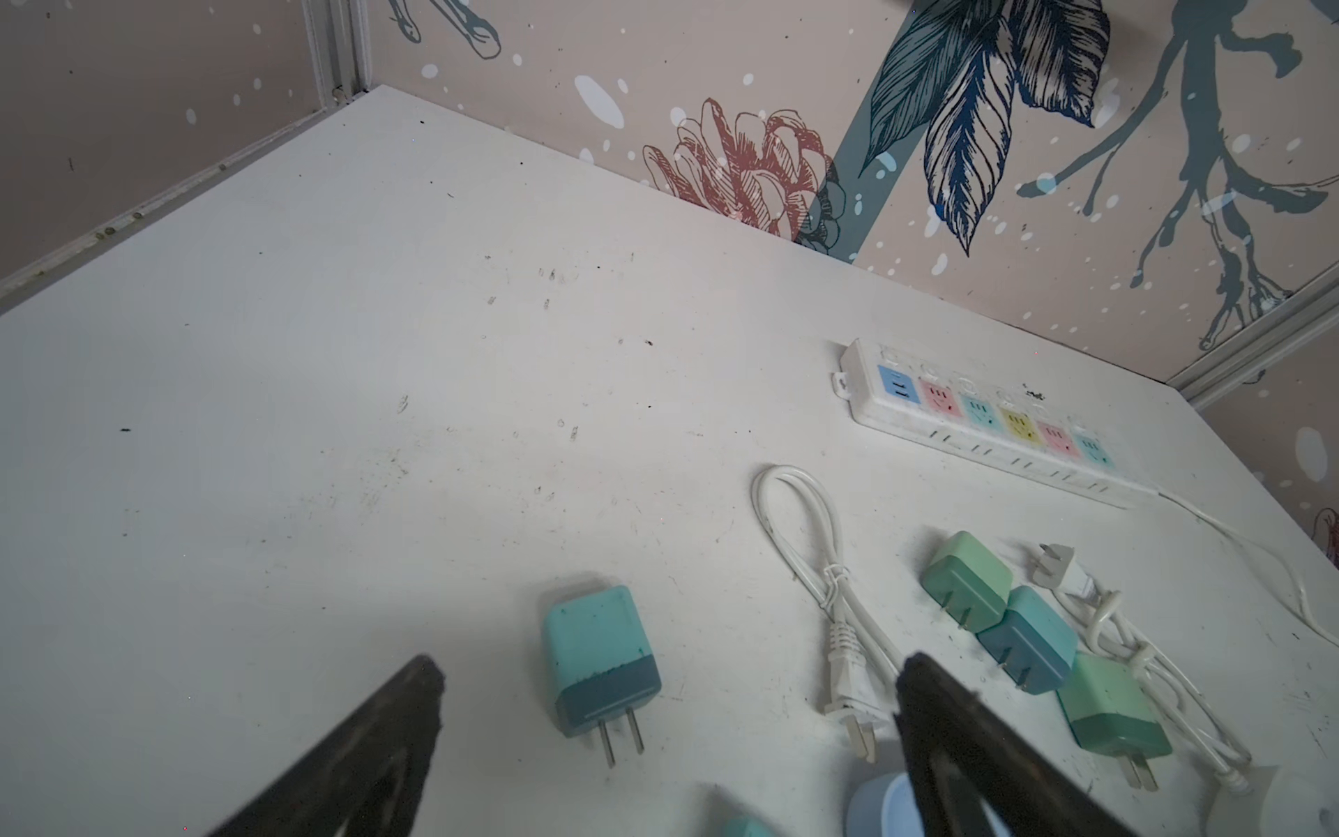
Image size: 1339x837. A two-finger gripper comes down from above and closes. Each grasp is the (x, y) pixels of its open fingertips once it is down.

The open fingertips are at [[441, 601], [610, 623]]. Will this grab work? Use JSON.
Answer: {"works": false, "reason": "finger_hits_object"}

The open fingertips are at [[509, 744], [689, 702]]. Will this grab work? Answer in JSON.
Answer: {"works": true}

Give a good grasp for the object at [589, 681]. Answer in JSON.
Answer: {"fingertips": [[524, 711], [660, 656]]}

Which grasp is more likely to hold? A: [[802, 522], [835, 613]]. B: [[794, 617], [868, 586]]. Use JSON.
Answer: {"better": "B", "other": "too_narrow"}

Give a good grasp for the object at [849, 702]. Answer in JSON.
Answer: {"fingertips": [[781, 569], [852, 560]]}

